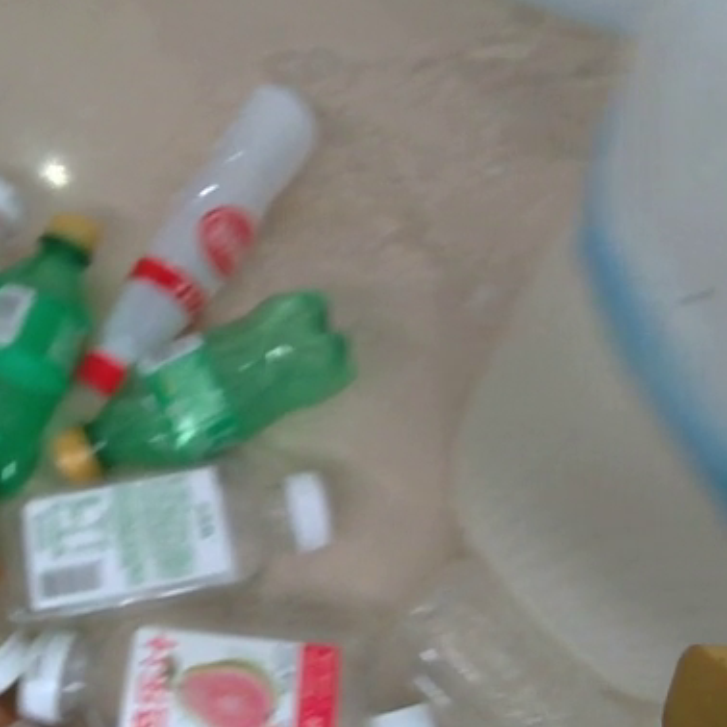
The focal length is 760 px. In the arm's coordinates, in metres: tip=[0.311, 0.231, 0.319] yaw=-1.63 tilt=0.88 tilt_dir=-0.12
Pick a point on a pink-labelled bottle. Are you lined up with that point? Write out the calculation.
Pink-labelled bottle: pixel (225, 693)
Where the gripper would land if it went straight down: (249, 721)
Error right in the image ~ -0.011 m
Error up in the image ~ 0.011 m
Image right, in the arm's axes = (cos(yaw), sin(yaw)) = (cos(-1.63), sin(-1.63)) = (-0.059, -0.998)
Image up, in the arm's axes = (-sin(yaw), cos(yaw)) = (0.998, -0.059)
Move = error right * image right + error up * image up = -0.011 * (-0.059, -0.998) + 0.011 * (0.998, -0.059) = (0.012, 0.010) m
Target = tip + move = (0.311, 0.231) + (0.012, 0.010) = (0.323, 0.241) m
Length of the move = sqrt(0.012**2 + 0.010**2) = 0.016 m
Lined up (within 0.02 m)? 0.016 < 0.02, so yes
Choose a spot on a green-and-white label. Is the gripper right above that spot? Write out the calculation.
Green-and-white label: pixel (129, 537)
Where the gripper would land if it went straight down: (249, 721)
Error right in the image ~ -0.059 m
Error up in the image ~ 0.082 m
Image right, in the arm's axes = (cos(yaw), sin(yaw)) = (cos(-1.63), sin(-1.63)) = (-0.059, -0.998)
Image up, in the arm's axes = (-sin(yaw), cos(yaw)) = (0.998, -0.059)
Move = error right * image right + error up * image up = -0.059 * (-0.059, -0.998) + 0.082 * (0.998, -0.059) = (0.085, 0.054) m
Target = tip + move = (0.311, 0.231) + (0.085, 0.054) = (0.396, 0.285) m
Length of the move = sqrt(0.085**2 + 0.054**2) = 0.101 m
Lined up (within 0.02 m)? 0.101 >= 0.02, so no
